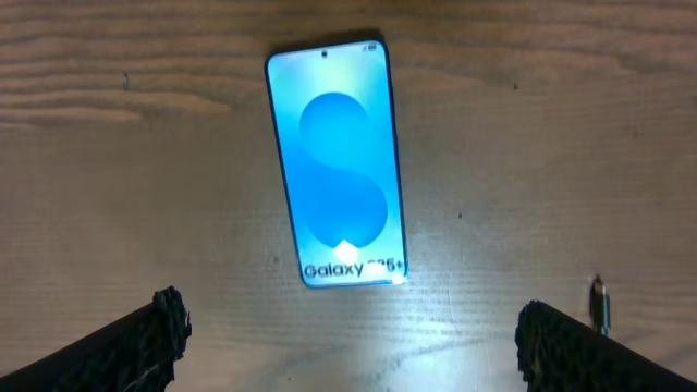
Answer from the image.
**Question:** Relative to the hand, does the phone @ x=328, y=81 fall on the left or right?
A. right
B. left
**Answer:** B

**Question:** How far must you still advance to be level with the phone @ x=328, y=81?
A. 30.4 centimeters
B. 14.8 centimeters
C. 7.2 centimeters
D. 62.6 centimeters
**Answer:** B

